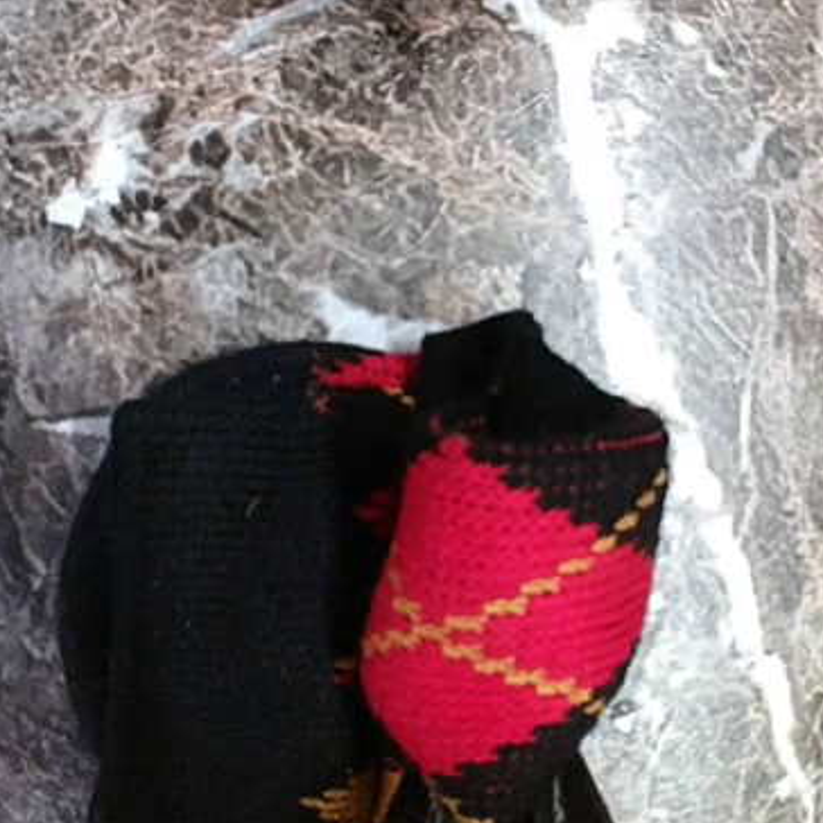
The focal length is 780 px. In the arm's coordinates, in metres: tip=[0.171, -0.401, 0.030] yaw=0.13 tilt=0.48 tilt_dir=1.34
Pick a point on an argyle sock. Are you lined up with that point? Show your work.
Argyle sock: pixel (385, 609)
Spot straight below the gripper: (495, 767)
Gap right in the image ≈ -0.014 m
Gap up in the image ≈ 0.026 m
Image right, in the arm's axes = (cos(yaw), sin(yaw)) = (cos(0.13), sin(0.13)) = (0.992, 0.130)
Image up, in the arm's axes = (-sin(yaw), cos(yaw)) = (-0.130, 0.992)
Move = gap right * image right + gap up * image up = -0.014 * (0.992, 0.130) + 0.026 * (-0.130, 0.992) = (-0.017, 0.024) m
Target = tip + move = (0.171, -0.401) + (-0.017, 0.024) = (0.154, -0.377) m
Distance to move = sqrt((-0.017)^2 + 0.024^2) = 0.029 m
Lined up (within 0.02 m)? 0.029 >= 0.02, so no
